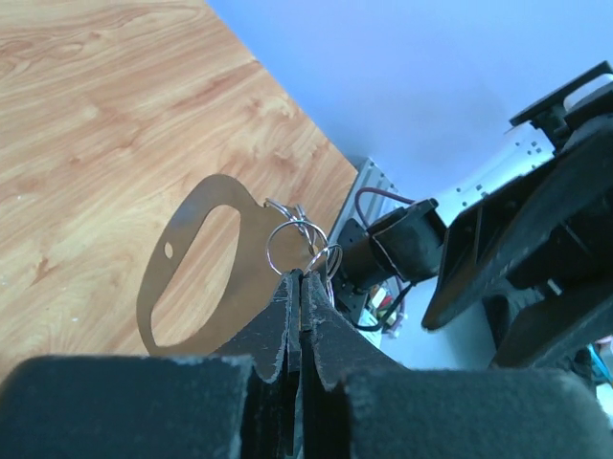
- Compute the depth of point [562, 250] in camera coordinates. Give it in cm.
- approx. 22.0 cm
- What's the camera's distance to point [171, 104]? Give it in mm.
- approx. 491 mm
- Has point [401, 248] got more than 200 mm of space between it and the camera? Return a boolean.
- true
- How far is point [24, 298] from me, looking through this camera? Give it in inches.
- approx. 11.3 in
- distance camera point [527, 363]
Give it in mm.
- approx. 193 mm
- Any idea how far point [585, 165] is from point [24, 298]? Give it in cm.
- approx. 34.9 cm
